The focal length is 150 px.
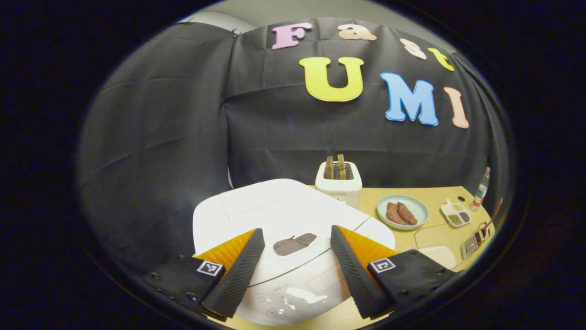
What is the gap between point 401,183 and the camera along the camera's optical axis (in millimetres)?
639

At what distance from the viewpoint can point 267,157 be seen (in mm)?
847

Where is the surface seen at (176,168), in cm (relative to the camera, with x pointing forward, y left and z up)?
(58.0, 60.0, -1.1)

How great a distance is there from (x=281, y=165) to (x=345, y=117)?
459mm

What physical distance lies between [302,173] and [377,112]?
1.791 feet

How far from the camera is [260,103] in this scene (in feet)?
2.476

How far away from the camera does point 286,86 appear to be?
2.233ft

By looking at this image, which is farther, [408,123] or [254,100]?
[254,100]

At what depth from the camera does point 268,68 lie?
2.218 feet

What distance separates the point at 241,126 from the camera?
32.81 inches

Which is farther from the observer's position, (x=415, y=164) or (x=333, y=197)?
(x=415, y=164)

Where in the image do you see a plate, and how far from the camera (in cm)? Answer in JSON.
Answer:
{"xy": [403, 211], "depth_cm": 38.8}

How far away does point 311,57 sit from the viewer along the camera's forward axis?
0.588 m

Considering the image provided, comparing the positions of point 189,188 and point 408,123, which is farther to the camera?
point 189,188

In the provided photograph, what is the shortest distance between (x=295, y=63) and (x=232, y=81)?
1.471 feet

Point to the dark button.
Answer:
(295, 244)

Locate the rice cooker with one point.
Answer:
(284, 215)

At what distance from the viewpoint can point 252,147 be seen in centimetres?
85.6

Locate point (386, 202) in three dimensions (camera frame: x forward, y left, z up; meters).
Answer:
(0.498, -0.388, -0.168)

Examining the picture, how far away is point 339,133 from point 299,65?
0.489m
